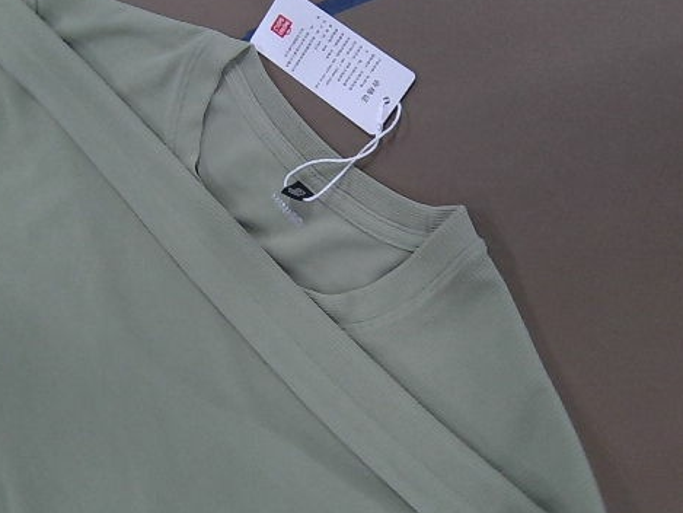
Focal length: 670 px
How far is the point at (130, 127) from the point at (268, 509)? I need it in m. Digits only. 0.246
What is the distance between the camera and the point at (641, 321)? I need it in m. Digits only. 0.321
Camera distance of the point at (268, 509)? I need it in m. Digits only. 0.384
Tell me the distance from the viewpoint to the point at (500, 238). I need it in m. Digits only. 0.344
What is the depth value of the point at (166, 60)? I need it in m. Digits only. 0.414
